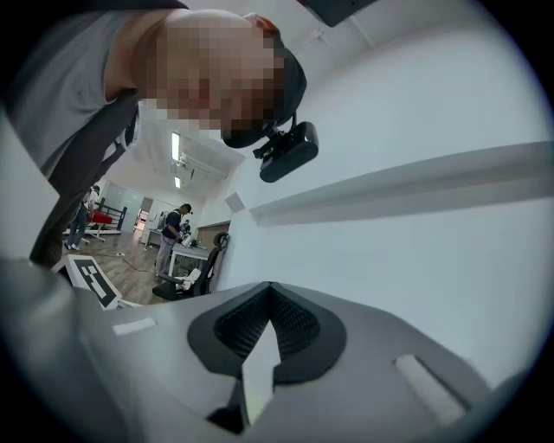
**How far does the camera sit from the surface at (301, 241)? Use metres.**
0.95

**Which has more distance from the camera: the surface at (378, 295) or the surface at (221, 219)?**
surface at (221, 219)

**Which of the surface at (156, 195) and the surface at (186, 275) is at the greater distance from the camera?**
surface at (156, 195)

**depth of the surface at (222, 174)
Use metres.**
3.65

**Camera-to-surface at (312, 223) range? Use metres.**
0.93

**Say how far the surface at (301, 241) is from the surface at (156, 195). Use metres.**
7.67

